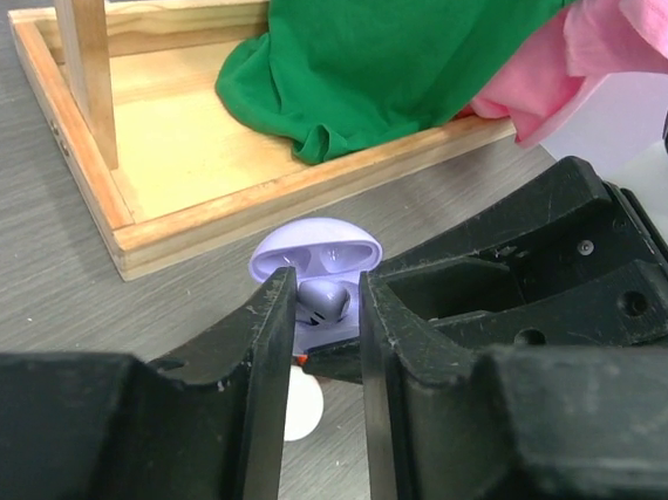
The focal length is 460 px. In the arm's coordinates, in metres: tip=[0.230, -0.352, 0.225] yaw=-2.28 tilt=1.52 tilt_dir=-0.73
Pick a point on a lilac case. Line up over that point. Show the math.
Lilac case: pixel (325, 248)
Where the gripper would land: (226, 422)
Offset right in the image ≈ 0.000 m
Offset up in the image ≈ 0.013 m
Image right, in the arm's axes = (cos(yaw), sin(yaw)) = (cos(-2.28), sin(-2.28)) = (-0.651, -0.759)
Image up, in the arm's axes = (-sin(yaw), cos(yaw)) = (0.759, -0.651)
Move = offset right · image right + offset up · image up = 0.000 · (-0.651, -0.759) + 0.013 · (0.759, -0.651) = (0.010, -0.008) m
New position = tip + move = (0.230, -0.352) + (0.010, -0.008) = (0.240, -0.360) m
Distance to move = √(0.010² + (-0.008)²) = 0.013 m
Lined up before moving (within 0.02 m)? 0.013 < 0.02, so yes
